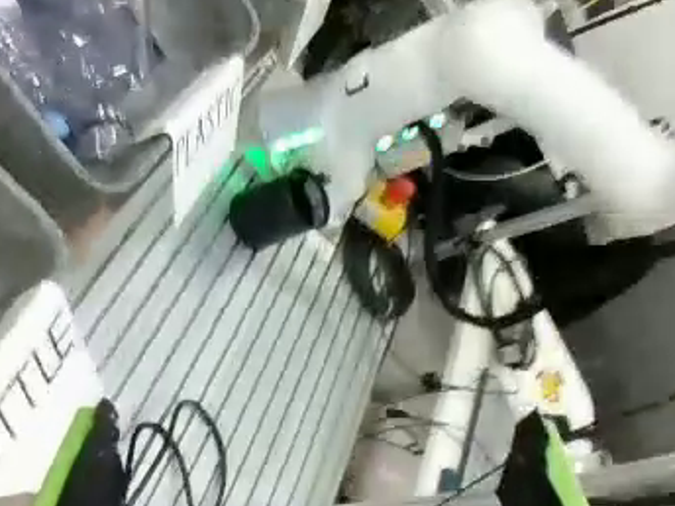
proximity winner pixel (377, 463) vs pixel (505, 324): pixel (377, 463)
3D distance between pixel (505, 324) and pixel (377, 463): 32.0 centimetres
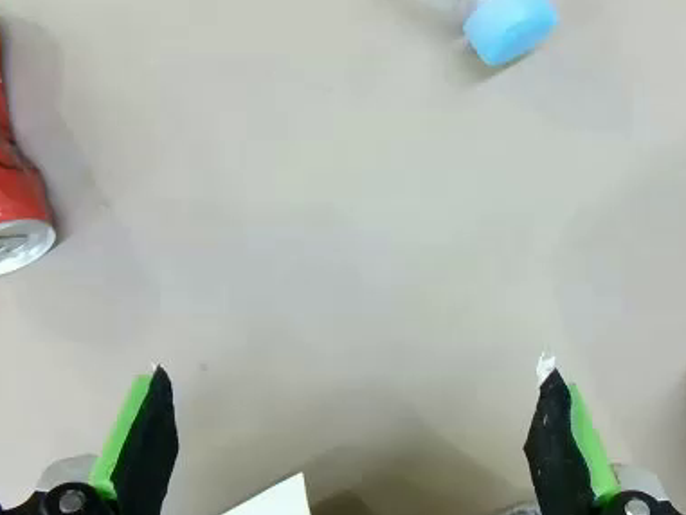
3D distance between pixel (299, 146) and pixel (220, 101): 3.7 centimetres
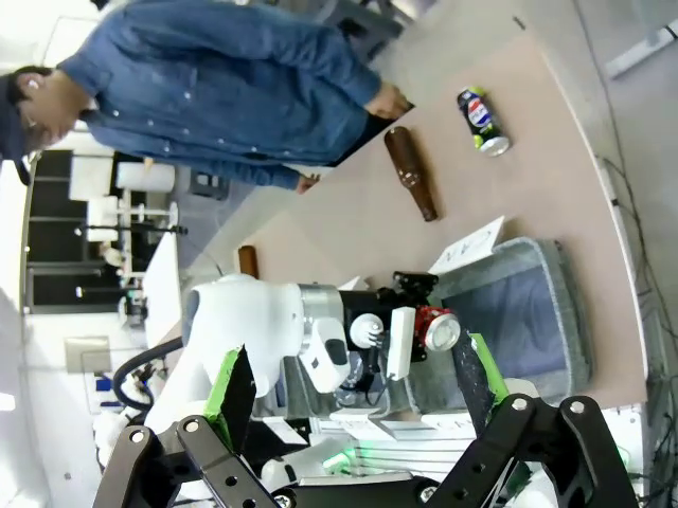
3D distance between pixel (109, 163) and pixel (206, 156): 611.5 centimetres
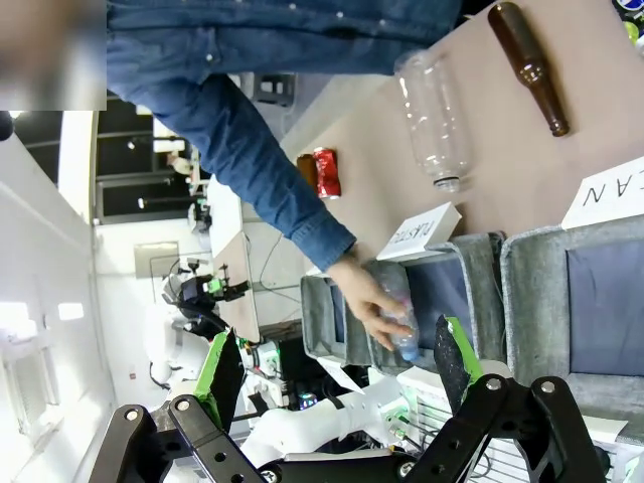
3D distance between pixel (516, 239) and pixel (257, 384): 196.9 centimetres
